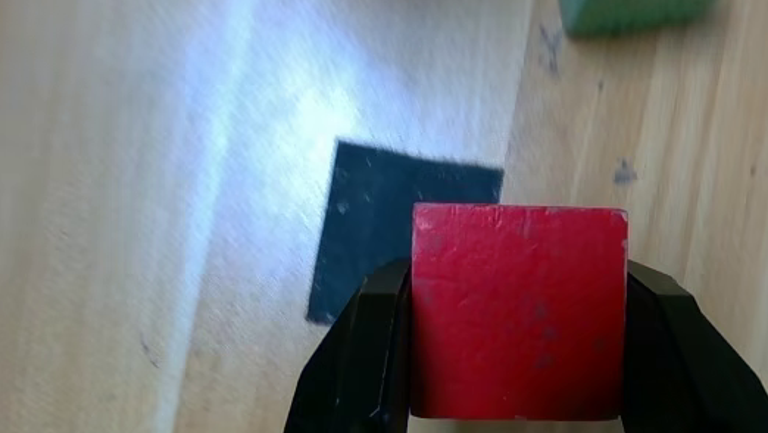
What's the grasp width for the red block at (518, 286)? ~4.2 cm
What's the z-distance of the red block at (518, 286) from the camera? ~11.3 cm
